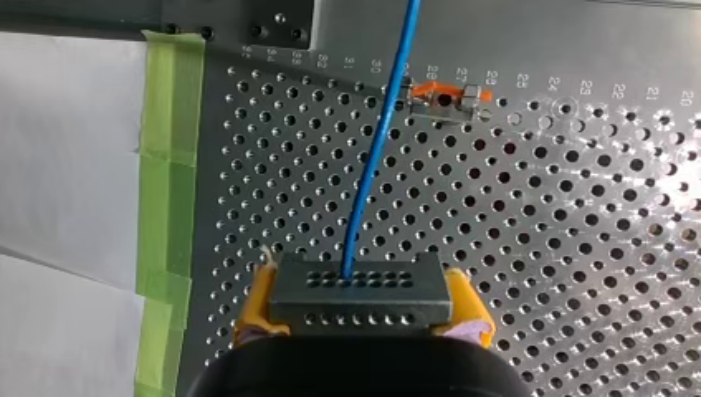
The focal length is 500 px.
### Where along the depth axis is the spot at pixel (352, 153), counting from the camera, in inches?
In camera coordinates, the spot at pixel (352, 153) has a depth of 14.5 in.

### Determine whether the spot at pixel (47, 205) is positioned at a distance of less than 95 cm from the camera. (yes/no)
Yes.

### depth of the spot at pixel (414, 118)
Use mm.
In this image, the depth of the spot at pixel (414, 118) is roughly 353 mm.

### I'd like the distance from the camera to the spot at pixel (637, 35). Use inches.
Measured from the camera, the spot at pixel (637, 35) is 12.4 in away.

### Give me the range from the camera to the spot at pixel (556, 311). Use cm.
The spot at pixel (556, 311) has a depth from the camera of 35.3 cm.

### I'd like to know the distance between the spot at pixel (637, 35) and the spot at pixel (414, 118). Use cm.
Between the spot at pixel (637, 35) and the spot at pixel (414, 118), the distance is 14.8 cm.

